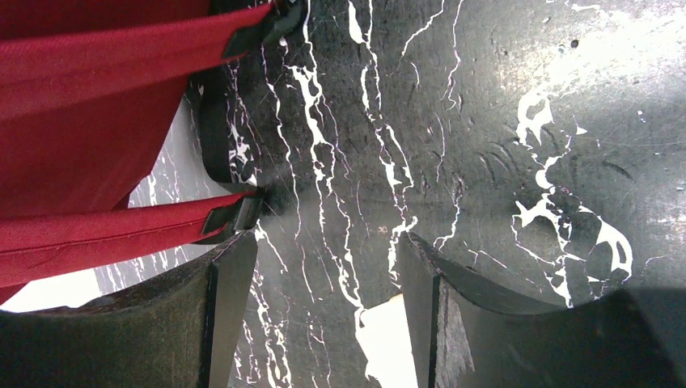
Tell me if the point at (484, 92) is nearer to the camera than 44cm. Answer: yep
I want to know how far the point at (274, 164) is from the camera. Roughly is fine. Answer: 31cm
From this vantage point, how far off is the point at (134, 214)? Roughly is fine. Answer: 21cm
